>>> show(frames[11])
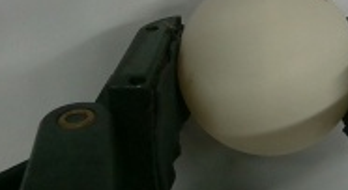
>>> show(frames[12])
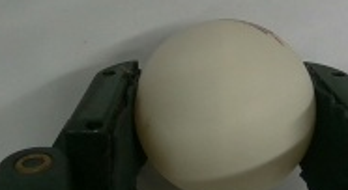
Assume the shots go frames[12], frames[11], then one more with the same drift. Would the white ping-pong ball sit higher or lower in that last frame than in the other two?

higher

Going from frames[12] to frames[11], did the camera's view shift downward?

yes

